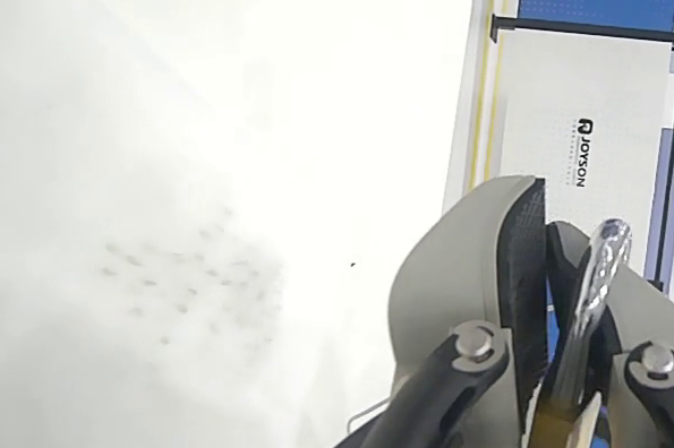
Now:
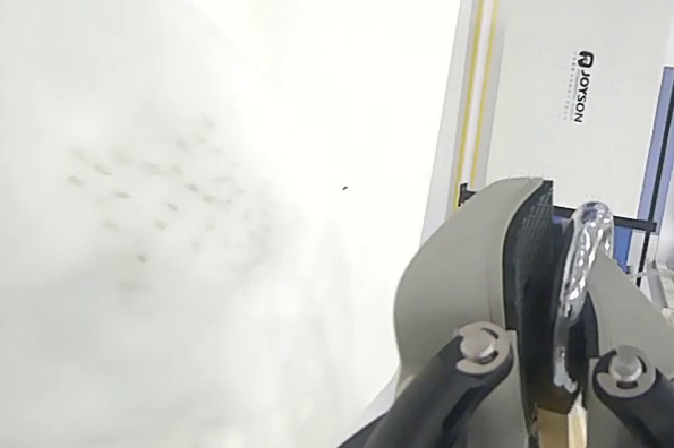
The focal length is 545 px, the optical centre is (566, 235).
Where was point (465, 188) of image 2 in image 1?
hidden
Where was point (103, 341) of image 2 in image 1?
[126, 420]
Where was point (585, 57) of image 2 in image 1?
[584, 124]
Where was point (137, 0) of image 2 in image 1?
[167, 108]
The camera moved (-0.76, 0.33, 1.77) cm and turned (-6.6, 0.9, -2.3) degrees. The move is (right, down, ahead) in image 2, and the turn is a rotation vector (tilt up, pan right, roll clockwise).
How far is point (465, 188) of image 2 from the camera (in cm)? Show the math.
Match in image 1: hidden, so can't triangulate
Depth ≈ 326.3 cm
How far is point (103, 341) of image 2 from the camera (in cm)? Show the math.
Match in image 1: (126, 420)
Lens distortion: too large to triangulate
Depth ≈ 23.0 cm
